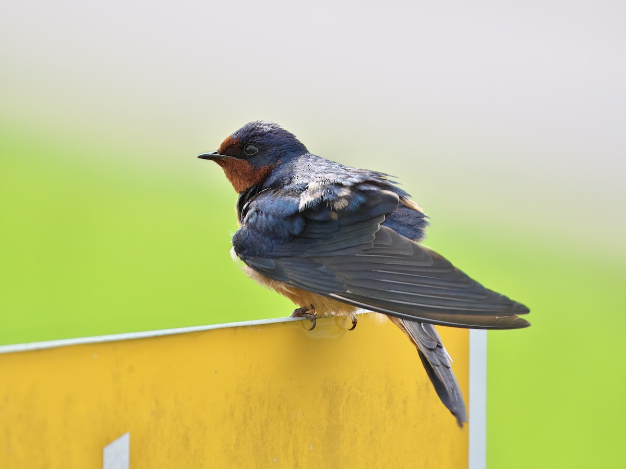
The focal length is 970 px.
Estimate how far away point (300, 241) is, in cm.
36.8
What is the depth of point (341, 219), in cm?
36.1
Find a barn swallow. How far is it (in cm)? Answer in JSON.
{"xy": [350, 246], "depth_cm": 35.5}
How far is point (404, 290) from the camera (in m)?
0.331
